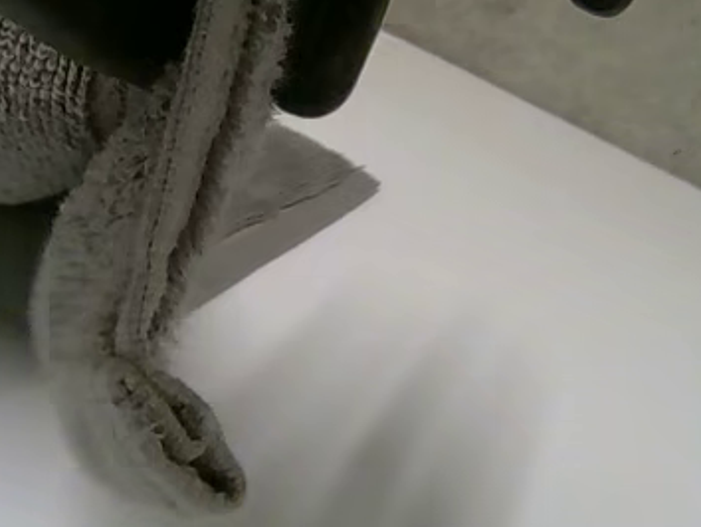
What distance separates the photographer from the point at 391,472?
12.99 inches

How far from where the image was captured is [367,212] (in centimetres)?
45.0

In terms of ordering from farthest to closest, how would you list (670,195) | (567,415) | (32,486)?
(670,195), (567,415), (32,486)

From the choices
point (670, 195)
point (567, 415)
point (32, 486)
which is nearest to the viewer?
point (32, 486)

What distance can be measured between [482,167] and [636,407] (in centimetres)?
20.1

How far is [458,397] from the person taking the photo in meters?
0.375

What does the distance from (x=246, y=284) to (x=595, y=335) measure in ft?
0.647

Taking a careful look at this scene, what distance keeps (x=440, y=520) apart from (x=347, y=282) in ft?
0.419

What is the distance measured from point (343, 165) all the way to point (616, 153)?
0.298 meters

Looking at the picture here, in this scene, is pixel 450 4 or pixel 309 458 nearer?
pixel 309 458

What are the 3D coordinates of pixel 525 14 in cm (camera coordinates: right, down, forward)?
(15.3, -21.8, 67.4)

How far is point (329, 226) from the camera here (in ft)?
1.405

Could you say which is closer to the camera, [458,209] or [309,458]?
[309,458]

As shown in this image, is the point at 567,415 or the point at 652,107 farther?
the point at 652,107

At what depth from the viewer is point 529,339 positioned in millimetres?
422

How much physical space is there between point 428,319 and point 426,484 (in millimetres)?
96

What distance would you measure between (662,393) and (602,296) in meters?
0.070

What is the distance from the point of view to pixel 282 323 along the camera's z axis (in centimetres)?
36.8

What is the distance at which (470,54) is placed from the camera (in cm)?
70.7

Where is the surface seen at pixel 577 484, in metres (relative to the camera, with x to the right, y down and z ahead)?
(0.098, 0.095, 0.360)

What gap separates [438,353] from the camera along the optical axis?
39.1 cm

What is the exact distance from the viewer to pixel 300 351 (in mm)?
360

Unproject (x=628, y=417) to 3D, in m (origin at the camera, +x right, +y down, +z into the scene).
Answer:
(0.136, 0.074, 0.404)
